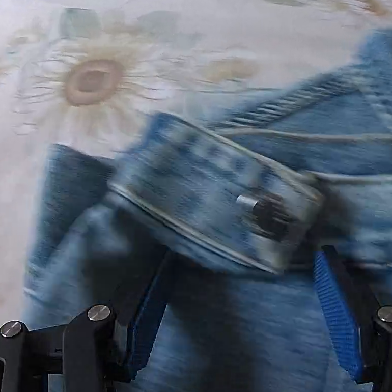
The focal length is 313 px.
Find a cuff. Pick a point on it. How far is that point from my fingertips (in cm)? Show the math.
Where the fingertips would meet: at (241, 250), depth ~ 13.1 cm
Cuff: at (218, 204), depth ~ 10.5 cm
Ahead = object depth - fingertip depth = 10.5 - 13.1 = -2.6 cm
Right of the fingertips ~ -0.7 cm
Down from the fingertips ~ -2.3 cm
Straight-line distance = sqrt(ahead**2 + right**2 + down**2) = sqrt((-2.6)**2 + (-0.7)**2 + (-2.3)**2) = 3.5 cm
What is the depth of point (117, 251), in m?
0.099
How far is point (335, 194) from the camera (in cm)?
12.9
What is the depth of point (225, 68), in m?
0.197
